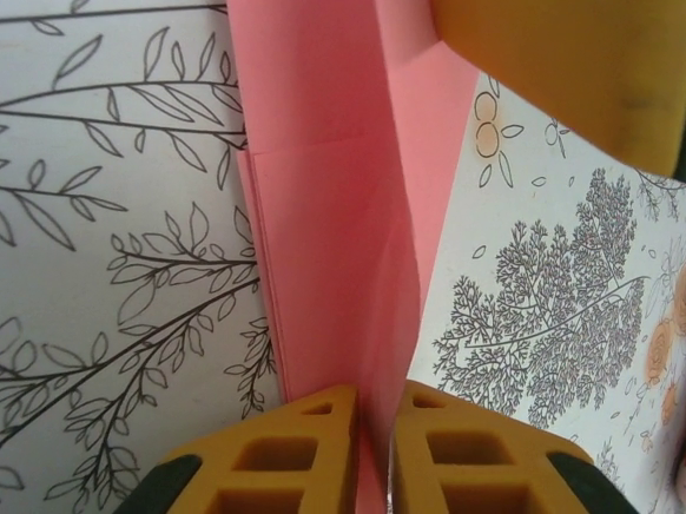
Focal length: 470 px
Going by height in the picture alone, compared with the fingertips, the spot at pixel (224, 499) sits lower.
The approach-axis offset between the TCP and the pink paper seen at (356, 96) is 1.2 cm.
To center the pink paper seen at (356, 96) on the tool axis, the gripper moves 0.3 cm left and 5.8 cm up.
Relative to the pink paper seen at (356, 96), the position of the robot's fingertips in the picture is lower.
